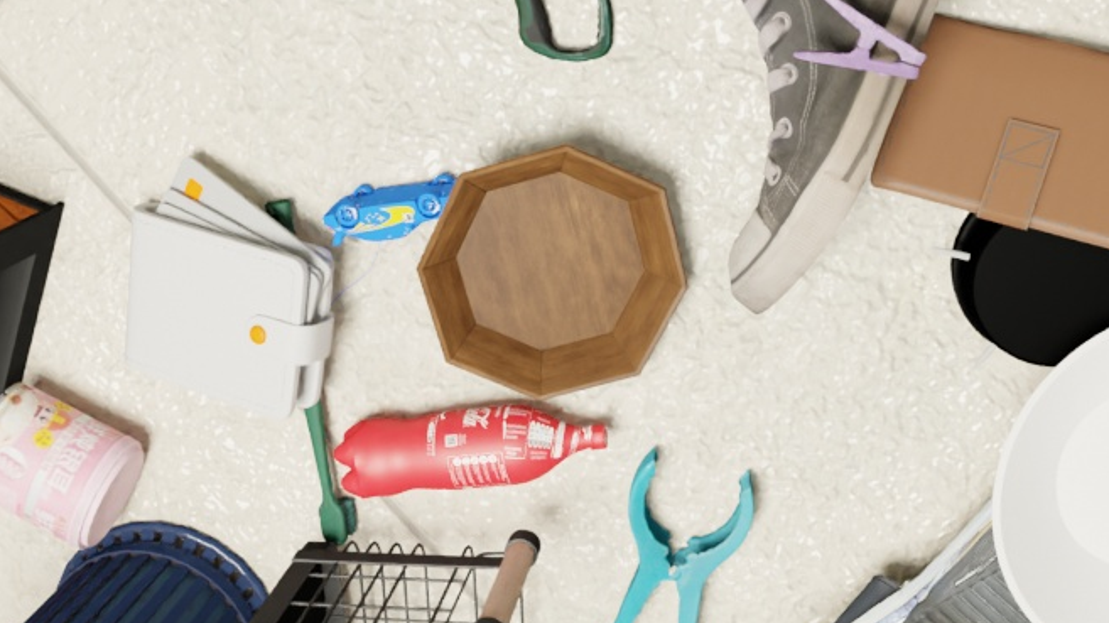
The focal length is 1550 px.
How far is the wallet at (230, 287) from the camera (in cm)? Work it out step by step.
Endpoints: (197, 158), (197, 395)
Real size ≈ 12.1 cm
Size in the image = 395 − 158 = 237 px
Depth = focal length × real size / size in the image = 1550 × 12.1 / 237 = 79.1 cm
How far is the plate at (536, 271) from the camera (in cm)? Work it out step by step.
Endpoints: (418, 271), (684, 271)
Real size ≈ 13.0 cm
Size in the image = 684 − 418 = 266 px
Depth = focal length × real size / size in the image = 1550 × 13.0 / 266 = 75.8 cm
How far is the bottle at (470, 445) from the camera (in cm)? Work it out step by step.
Endpoints: (335, 460), (609, 434)
Real size ≈ 14.2 cm
Size in the image = √((609 − 335)² + (460 − 434)²) = 275 px
Depth = focal length × real size / size in the image = 1550 × 14.2 / 275 = 80.0 cm
